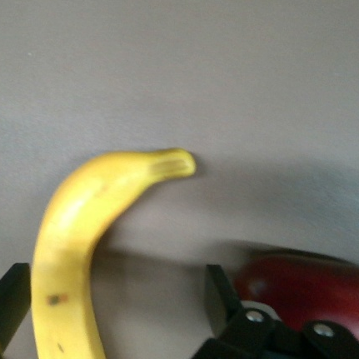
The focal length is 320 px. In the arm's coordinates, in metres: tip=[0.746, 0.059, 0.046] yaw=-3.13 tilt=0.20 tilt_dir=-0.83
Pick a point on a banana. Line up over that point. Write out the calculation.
Banana: at (77, 226)
Where the gripper would land: (132, 262)
Offset right in the picture ≈ -0.025 m
Offset up in the picture ≈ 0.028 m
Picture right, in the arm's axes = (cos(yaw), sin(yaw)) = (cos(-3.13), sin(-3.13)) = (-1.000, -0.012)
Picture up, in the arm's axes = (-sin(yaw), cos(yaw)) = (0.012, -1.000)
Move = offset right × picture right + offset up × picture up = -0.025 × (-1.000, -0.012) + 0.028 × (0.012, -1.000) = (0.025, -0.028) m
Goal = tip + move = (0.746, 0.059) + (0.025, -0.028) = (0.771, 0.031) m
Distance to move = √(0.025² + (-0.028)²) = 0.038 m
Already lined up (within 0.02 m)? 0.038 ≥ 0.02, so no
